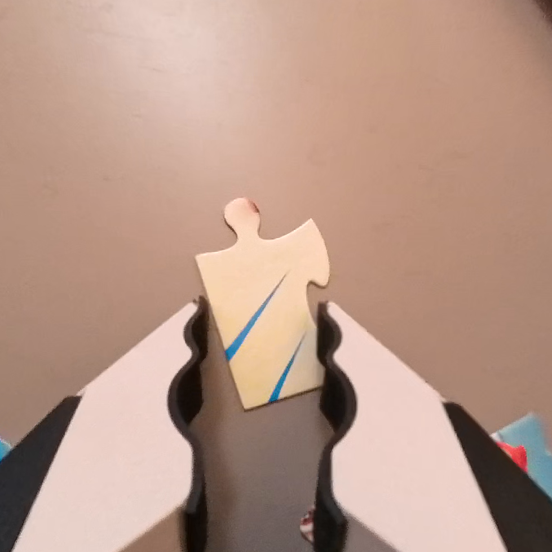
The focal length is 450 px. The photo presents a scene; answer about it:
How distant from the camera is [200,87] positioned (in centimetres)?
17.8

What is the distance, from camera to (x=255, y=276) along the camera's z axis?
0.163 meters

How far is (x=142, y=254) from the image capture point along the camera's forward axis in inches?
6.38

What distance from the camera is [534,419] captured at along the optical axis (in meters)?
0.158

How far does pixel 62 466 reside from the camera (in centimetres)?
7.2

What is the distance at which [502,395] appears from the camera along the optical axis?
159mm
